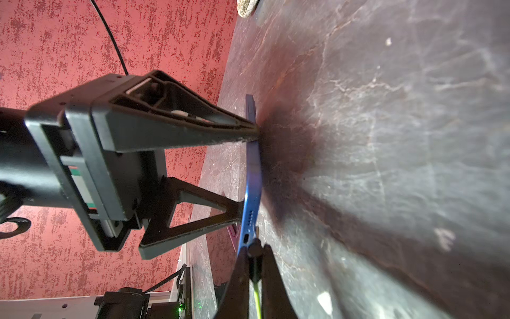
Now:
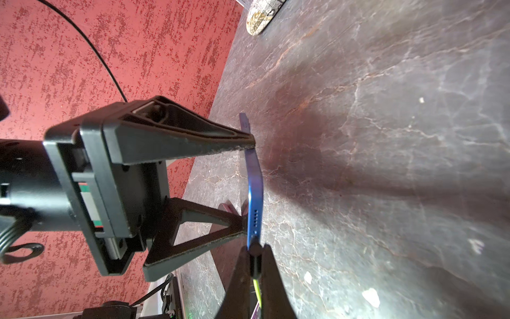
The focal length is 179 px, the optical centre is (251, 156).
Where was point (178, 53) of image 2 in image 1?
[182, 51]
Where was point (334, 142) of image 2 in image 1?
[302, 117]
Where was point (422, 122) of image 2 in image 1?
[388, 71]
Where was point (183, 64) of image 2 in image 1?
[188, 61]
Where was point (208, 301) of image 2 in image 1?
[206, 292]
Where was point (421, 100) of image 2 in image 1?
[388, 41]
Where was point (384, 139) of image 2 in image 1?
[347, 104]
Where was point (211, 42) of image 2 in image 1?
[213, 35]
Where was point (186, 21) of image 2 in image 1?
[187, 18]
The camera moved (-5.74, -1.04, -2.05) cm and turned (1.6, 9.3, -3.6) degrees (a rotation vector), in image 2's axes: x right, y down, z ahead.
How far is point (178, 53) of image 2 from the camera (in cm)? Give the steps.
Match in image 1: (182, 51)
Lens distortion: small, but non-square pixels can throw off triangulation
Estimated depth: about 52.1 cm
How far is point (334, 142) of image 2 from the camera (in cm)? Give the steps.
Match in image 1: (302, 117)
Lens distortion: small
With the camera's turn undone = (302, 117) rotated by (-1.6, -9.3, 3.6) degrees = (274, 126)
Disparity in x = 274 - 334 = -60 px
Pixels from centre = 274 - 251 = 23 px
Depth = (focal length * move right - pixels from centre * move ahead) / disparity = (179 * (-5.74) - 23 * (-2.05)) / (-60) = (-1027.46 - (-47.15)) / (-60) = -980.31 / (-60) = 16.3 cm
